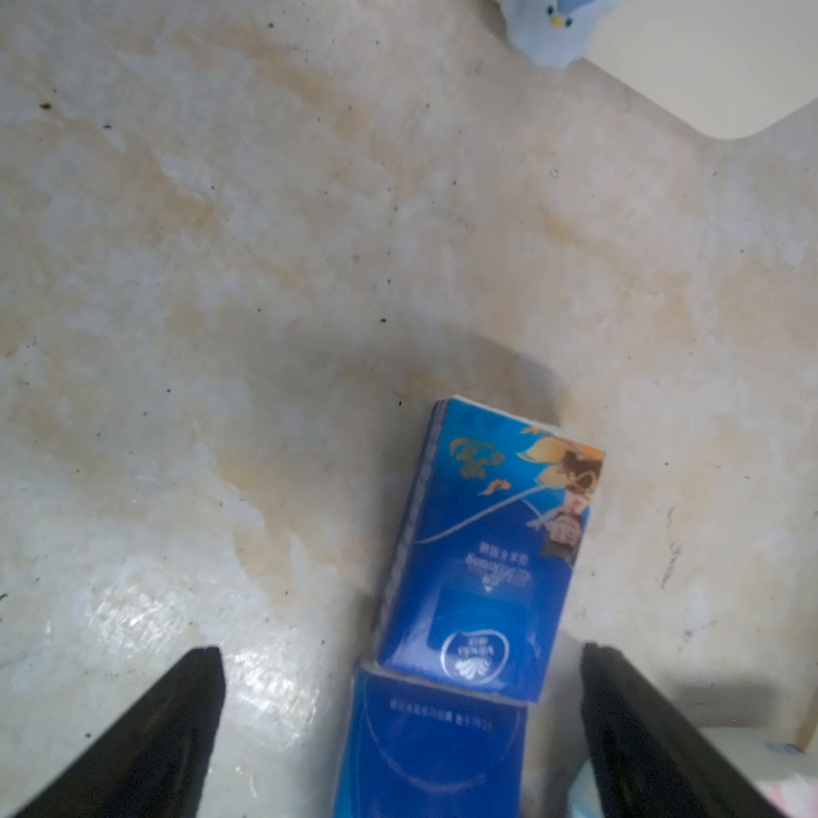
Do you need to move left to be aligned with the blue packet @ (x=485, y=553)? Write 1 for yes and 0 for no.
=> 0
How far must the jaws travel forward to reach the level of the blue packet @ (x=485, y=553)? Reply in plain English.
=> The blue packet @ (x=485, y=553) lies ahead of the gripper tips, along the gripper axis, by 3.6 cm.
